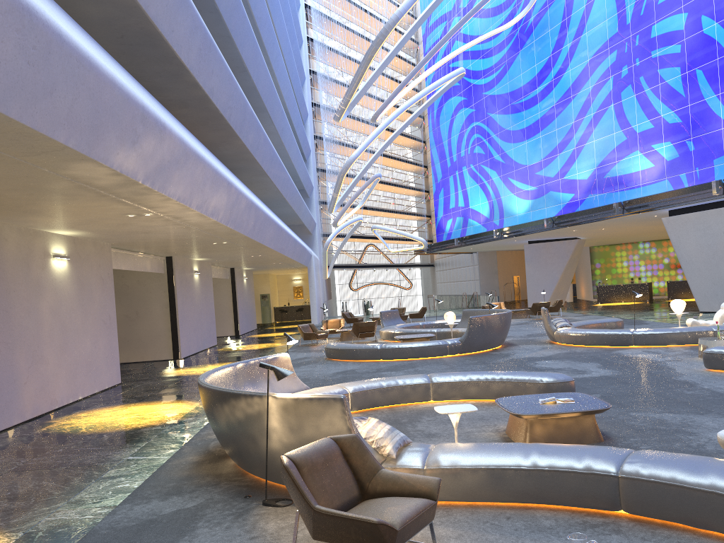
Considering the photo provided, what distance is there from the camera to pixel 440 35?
43883mm

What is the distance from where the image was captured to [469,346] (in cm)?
1613

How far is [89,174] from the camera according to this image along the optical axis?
290 inches

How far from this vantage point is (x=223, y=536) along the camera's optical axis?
16.3 feet

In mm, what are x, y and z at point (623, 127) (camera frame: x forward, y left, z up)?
(27632, -11520, 7289)

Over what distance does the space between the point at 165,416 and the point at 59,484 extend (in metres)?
3.69

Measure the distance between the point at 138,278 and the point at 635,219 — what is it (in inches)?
854

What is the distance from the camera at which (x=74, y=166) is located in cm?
688

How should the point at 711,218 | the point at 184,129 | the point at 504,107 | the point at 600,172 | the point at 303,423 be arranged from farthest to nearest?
the point at 504,107 > the point at 600,172 > the point at 711,218 > the point at 184,129 > the point at 303,423

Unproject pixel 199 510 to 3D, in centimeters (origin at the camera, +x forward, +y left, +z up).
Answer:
(563, 146, -196)

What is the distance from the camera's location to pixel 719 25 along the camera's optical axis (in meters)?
22.7

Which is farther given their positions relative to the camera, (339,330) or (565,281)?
(565,281)

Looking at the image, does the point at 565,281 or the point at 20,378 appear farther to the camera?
the point at 565,281

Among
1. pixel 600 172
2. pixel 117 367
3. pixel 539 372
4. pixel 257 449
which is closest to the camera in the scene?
pixel 257 449

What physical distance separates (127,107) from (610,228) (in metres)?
29.8

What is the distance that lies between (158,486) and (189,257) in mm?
16653

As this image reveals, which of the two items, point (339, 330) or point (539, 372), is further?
point (339, 330)

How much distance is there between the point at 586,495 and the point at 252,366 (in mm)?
5300

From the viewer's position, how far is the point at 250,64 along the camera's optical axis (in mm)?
18464

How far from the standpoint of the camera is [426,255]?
6442 cm

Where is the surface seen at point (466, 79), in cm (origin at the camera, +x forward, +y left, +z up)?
(4067, -681, 1385)

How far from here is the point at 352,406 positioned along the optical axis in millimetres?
9484

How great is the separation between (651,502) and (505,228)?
30756mm
